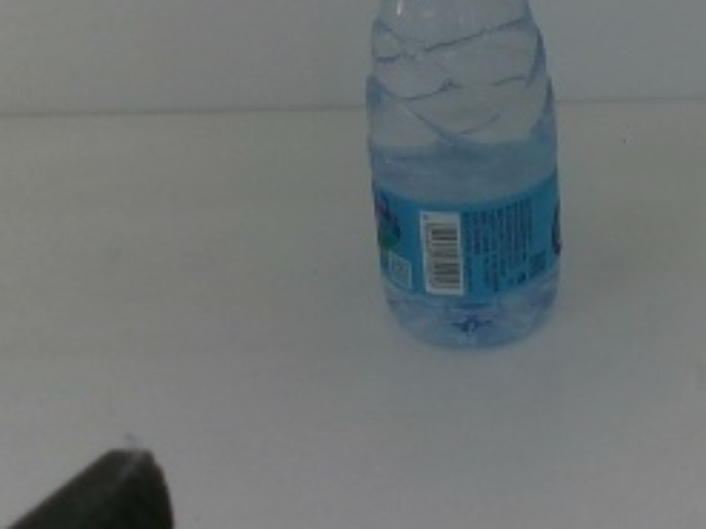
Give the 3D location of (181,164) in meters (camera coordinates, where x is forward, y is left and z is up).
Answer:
(0.623, 0.080, 0.048)

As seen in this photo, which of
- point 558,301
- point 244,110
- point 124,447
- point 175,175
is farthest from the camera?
point 244,110

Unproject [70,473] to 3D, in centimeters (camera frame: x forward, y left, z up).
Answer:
(42.8, 8.9, -6.6)

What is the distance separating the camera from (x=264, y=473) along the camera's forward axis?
419 millimetres

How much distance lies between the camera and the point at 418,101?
41.5 cm

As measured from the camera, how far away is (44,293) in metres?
0.53

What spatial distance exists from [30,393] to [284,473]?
0.344 feet

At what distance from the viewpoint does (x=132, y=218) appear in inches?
22.65

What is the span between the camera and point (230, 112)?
2.219ft

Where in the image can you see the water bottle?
[464,118]

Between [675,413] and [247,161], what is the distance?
0.27 m

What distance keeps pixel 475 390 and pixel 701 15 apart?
0.28m

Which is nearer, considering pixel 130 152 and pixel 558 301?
pixel 558 301

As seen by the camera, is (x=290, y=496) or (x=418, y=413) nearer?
(x=290, y=496)

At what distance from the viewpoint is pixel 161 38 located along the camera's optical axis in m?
0.66

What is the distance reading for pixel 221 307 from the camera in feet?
1.66

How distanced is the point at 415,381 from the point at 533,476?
0.06 meters

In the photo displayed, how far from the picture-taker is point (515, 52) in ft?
1.37
